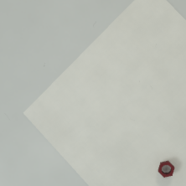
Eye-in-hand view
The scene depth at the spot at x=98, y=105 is 42.4cm.
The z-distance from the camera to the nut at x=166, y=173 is 39.7cm.
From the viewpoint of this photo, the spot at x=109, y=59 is 42.3cm away.
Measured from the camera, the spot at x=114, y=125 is 41.9cm away.
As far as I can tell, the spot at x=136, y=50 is 41.6cm from the camera.
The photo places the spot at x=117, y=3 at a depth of 42.4cm.
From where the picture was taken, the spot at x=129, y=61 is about 41.8cm away.
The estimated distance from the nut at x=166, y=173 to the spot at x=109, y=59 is 17.3cm.
